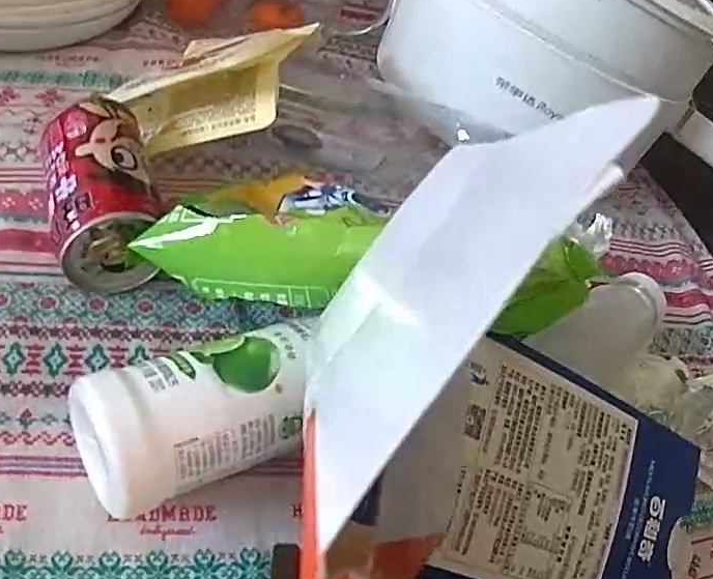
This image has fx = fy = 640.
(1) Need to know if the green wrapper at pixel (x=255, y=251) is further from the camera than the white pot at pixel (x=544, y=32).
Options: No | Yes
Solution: No
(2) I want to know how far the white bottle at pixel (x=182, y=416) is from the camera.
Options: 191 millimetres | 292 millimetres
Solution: 191 millimetres
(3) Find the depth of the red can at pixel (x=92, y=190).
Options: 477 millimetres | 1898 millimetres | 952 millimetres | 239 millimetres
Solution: 239 millimetres
